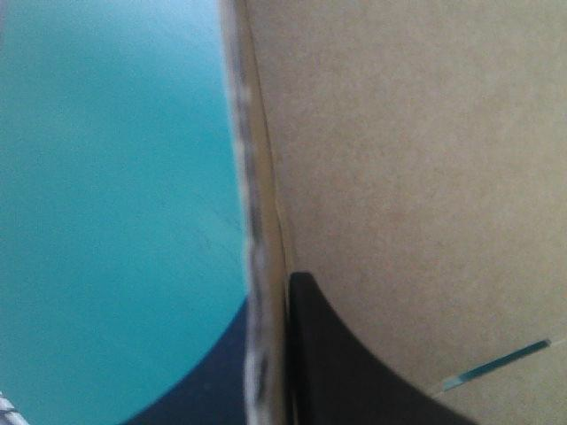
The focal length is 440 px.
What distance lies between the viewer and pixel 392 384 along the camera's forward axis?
6.7 cm

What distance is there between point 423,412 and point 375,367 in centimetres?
1.4

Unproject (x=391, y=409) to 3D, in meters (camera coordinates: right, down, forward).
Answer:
(0.015, 0.030, 0.060)

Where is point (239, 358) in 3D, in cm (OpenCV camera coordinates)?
(-0.7, 3.0, 7.7)

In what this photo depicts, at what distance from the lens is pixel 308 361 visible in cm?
7.6

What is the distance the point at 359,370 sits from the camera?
0.072 m

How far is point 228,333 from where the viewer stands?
86 mm

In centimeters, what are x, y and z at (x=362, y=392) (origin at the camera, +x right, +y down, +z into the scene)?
(1.2, 3.0, 6.5)

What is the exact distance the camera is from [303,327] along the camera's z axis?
0.088 m

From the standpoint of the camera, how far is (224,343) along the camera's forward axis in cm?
8.3

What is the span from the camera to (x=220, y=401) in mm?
64

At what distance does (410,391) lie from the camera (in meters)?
0.065

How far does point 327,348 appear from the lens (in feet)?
0.261
